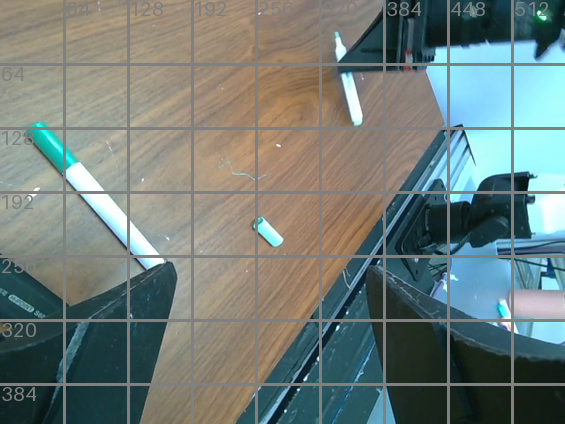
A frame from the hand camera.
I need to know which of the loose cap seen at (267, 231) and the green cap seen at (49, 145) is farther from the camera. loose cap
